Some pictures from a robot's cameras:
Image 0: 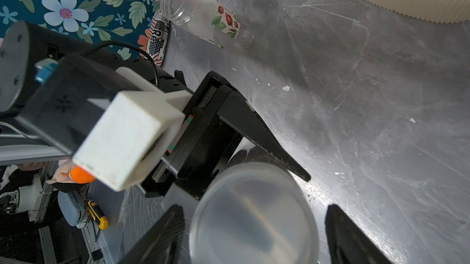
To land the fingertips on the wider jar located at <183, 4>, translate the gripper 9.4cm left, 8.0cm up and 24.3cm forward.
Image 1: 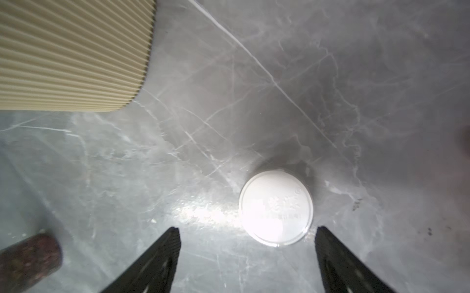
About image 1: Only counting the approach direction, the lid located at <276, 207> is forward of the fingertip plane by 4.0cm.
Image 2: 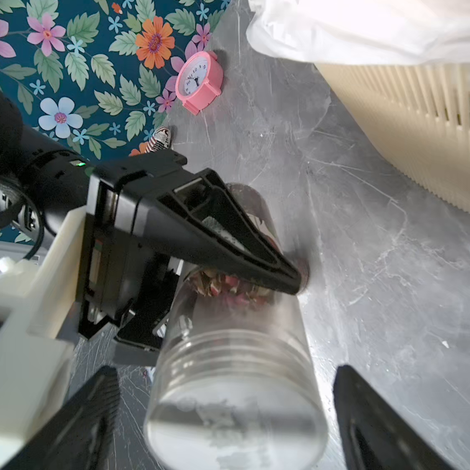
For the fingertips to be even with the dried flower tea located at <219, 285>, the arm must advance 4.3cm.
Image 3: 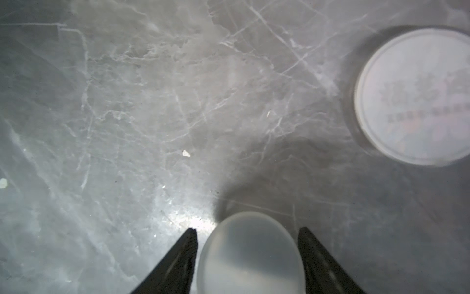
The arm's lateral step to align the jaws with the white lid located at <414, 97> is 9.6cm right.
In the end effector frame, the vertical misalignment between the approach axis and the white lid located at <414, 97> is 6.8cm up.
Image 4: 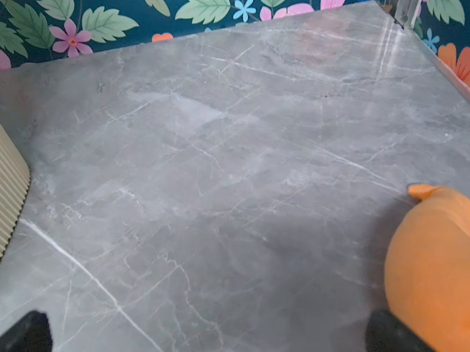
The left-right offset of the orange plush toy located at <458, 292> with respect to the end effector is 12.2cm right.
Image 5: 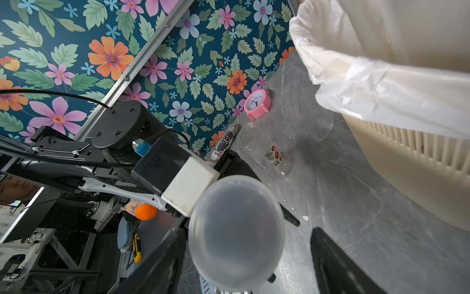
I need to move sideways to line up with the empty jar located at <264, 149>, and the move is 4.7cm right.
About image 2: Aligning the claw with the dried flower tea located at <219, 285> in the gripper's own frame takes 0.1cm right and 0.4cm up.
